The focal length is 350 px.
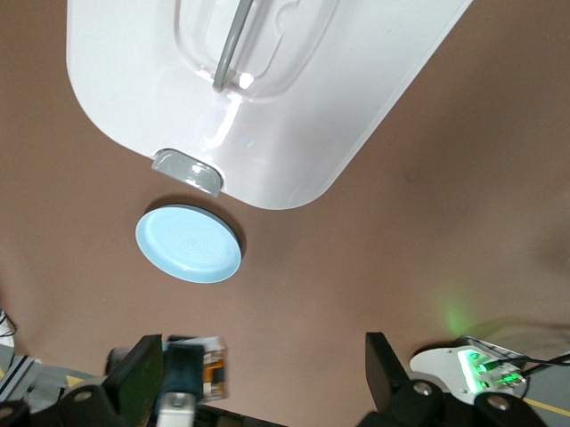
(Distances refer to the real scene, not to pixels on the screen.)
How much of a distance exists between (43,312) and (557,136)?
44.13 inches

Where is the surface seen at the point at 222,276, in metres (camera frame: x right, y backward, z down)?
(-0.123, -0.655, 0.117)

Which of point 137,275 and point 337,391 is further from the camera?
point 337,391

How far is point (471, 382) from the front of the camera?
67.8 cm

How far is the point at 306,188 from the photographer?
12.57 inches

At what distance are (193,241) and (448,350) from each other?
545 mm

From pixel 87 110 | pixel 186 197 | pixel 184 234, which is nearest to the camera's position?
pixel 87 110

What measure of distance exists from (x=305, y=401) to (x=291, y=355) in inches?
11.13

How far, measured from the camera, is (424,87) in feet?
1.29

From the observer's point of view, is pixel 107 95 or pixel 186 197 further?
pixel 186 197

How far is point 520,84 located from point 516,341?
55.1 centimetres

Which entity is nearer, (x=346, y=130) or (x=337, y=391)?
(x=346, y=130)

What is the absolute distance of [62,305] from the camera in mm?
843

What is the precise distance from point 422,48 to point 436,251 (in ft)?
1.31

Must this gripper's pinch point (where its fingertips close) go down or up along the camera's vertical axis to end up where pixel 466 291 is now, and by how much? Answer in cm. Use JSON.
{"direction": "down", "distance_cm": 7.7}

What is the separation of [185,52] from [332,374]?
2.800 feet

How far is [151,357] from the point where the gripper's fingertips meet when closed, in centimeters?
5.1

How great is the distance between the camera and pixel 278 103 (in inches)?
10.60

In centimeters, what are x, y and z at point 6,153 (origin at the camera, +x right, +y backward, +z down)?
(-44.5, -54.2, -9.8)

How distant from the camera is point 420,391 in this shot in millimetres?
102

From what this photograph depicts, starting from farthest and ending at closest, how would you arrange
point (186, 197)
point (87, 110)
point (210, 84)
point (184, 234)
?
point (184, 234) → point (186, 197) → point (87, 110) → point (210, 84)

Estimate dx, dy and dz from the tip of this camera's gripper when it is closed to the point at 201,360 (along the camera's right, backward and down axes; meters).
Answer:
(-0.066, -0.145, 0.072)

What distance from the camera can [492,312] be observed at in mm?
643

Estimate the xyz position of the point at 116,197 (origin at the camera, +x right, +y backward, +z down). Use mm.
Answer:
(-287, -577, -29)

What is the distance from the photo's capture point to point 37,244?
2.266 feet

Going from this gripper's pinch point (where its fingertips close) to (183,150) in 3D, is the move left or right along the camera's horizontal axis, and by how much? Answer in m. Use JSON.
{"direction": "left", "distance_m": 0.082}

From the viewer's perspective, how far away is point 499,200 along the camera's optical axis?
480mm
